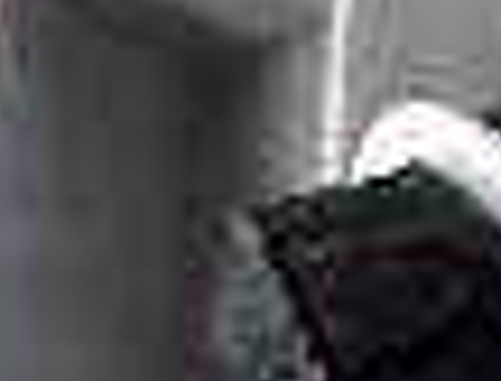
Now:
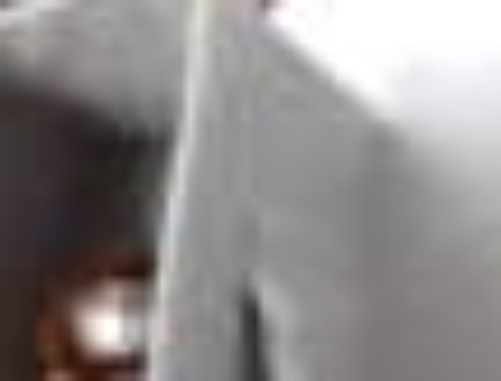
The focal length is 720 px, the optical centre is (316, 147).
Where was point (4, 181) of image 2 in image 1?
[100, 100]
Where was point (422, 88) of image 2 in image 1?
out of view
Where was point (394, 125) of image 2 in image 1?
out of view
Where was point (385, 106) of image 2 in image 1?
out of view
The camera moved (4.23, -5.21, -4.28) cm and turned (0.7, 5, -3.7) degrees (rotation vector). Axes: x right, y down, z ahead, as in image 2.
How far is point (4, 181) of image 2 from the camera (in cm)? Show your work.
Match in image 1: (100, 100)
Lens distortion: too large to triangulate
Estimated depth ≈ 46.1 cm
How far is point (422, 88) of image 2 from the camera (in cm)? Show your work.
Match in image 1: out of view, so can't triangulate
Estimated depth ≈ 40.2 cm
